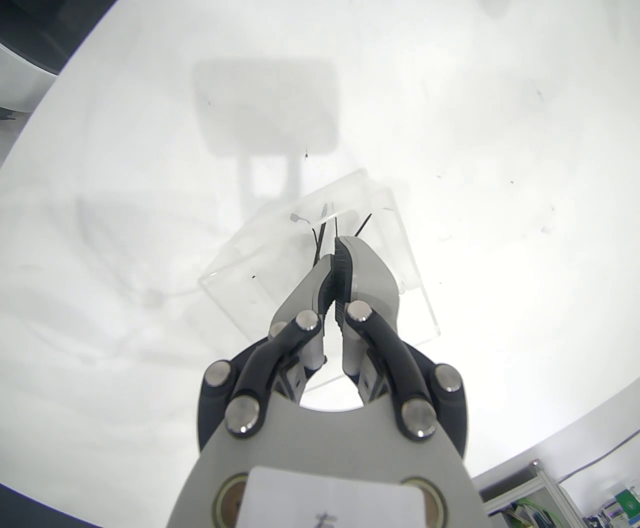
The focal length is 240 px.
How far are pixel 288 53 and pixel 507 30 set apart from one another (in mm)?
112

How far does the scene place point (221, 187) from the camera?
0.13m

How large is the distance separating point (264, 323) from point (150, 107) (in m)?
0.14

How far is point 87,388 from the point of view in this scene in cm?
17.2

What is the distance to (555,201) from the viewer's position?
0.16 m

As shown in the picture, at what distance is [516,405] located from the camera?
0.26 metres

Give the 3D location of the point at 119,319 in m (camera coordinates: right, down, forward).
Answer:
(-0.147, 0.047, 0.151)

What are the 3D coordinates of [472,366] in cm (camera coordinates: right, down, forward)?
(12.9, 10.8, 22.1)

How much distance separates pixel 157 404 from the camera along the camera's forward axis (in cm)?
18.8

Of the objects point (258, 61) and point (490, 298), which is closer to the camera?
point (258, 61)

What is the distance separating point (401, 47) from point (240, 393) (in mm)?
157

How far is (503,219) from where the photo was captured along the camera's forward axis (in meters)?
0.16

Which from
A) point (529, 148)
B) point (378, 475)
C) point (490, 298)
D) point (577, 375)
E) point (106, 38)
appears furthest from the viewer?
point (577, 375)

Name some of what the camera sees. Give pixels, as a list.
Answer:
- thin black zip tie (319,240)
- clear box (240,270)

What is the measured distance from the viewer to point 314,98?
0.12 metres

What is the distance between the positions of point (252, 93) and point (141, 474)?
392 mm

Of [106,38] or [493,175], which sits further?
[493,175]

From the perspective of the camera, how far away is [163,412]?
0.632 feet
